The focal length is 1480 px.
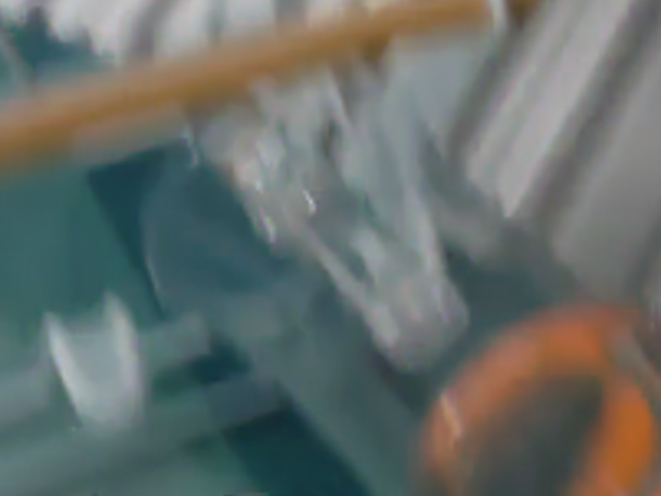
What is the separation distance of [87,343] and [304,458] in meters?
0.180

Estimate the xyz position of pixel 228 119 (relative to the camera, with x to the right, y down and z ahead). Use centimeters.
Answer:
(-2.4, -3.0, 34.6)

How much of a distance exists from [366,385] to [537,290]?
4.7 cm

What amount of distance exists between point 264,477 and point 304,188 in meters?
0.179

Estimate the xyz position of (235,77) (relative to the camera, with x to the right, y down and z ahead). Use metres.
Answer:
(-0.022, -0.039, 0.336)

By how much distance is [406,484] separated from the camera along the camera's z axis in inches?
13.64

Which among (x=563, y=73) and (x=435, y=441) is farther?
(x=563, y=73)

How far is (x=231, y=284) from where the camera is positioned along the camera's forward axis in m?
0.387

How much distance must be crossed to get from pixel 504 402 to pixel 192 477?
0.196m

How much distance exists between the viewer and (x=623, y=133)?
545 millimetres

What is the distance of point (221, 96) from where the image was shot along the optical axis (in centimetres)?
33.7

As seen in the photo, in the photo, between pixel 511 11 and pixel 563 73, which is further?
pixel 563 73

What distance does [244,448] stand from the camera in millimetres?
506

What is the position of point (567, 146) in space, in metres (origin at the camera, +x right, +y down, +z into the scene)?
(0.084, -0.037, 0.542)

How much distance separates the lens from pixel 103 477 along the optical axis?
49.9 centimetres

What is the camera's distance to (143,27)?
53.3cm

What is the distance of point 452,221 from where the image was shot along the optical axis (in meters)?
0.359

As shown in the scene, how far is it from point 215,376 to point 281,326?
0.138m

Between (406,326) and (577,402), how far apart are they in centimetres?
4.0

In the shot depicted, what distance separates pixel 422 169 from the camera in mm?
368
